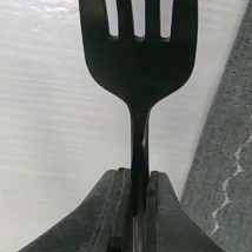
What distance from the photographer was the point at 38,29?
0.569ft

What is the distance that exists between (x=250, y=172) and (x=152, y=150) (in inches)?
1.87

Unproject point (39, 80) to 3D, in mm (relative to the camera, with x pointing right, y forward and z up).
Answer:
(-35, 188, 18)

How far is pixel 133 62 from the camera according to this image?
11.6cm

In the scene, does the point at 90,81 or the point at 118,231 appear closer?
the point at 118,231

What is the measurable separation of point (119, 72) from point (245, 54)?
0.239ft

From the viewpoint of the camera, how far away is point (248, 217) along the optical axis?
233 millimetres

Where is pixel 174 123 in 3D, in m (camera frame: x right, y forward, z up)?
(0.021, 0.198, 0.001)

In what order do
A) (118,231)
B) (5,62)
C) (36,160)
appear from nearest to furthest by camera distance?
(118,231) < (5,62) < (36,160)

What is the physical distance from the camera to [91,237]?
0.295 feet

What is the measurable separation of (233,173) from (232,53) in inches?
2.56

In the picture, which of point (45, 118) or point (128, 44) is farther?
point (45, 118)

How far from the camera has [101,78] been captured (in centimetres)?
12.1

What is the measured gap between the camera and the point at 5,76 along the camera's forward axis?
188 millimetres

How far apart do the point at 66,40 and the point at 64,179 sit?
0.076 meters

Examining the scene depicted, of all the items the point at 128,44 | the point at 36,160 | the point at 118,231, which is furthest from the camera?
the point at 36,160

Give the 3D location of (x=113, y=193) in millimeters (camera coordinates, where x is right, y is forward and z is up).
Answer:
(-3, 117, -17)

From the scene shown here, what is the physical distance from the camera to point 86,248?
8.4 cm

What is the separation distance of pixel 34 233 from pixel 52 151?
0.064 m

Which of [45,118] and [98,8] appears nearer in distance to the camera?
[98,8]

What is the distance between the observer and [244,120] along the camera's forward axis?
0.631 ft

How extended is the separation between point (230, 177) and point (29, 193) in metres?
0.099

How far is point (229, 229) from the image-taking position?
0.240m
